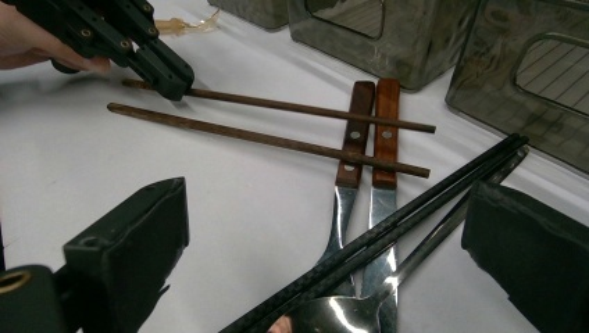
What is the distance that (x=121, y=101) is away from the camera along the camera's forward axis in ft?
0.861

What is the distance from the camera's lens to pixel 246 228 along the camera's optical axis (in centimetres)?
16.1

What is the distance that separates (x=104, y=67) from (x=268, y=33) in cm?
16.2

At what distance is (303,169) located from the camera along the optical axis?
18.5cm

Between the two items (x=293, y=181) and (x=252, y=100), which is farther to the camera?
(x=252, y=100)

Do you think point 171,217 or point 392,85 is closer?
point 171,217

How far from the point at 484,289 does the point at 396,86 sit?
0.455 ft

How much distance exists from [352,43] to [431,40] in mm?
64

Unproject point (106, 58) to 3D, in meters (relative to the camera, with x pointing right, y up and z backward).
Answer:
(-0.144, 0.083, -0.230)

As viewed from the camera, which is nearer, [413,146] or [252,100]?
[413,146]

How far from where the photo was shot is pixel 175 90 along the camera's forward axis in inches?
8.86

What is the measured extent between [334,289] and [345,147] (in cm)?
8.3

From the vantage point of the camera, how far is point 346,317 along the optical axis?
11.3 cm

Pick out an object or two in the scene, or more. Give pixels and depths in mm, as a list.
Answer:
- metal spoon (334, 312): 113 mm

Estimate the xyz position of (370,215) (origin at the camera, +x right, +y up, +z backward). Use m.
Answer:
(0.039, -0.025, -0.156)

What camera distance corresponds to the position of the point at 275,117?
0.223 metres

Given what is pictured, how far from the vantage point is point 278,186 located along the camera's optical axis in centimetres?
17.8

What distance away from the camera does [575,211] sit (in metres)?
0.147
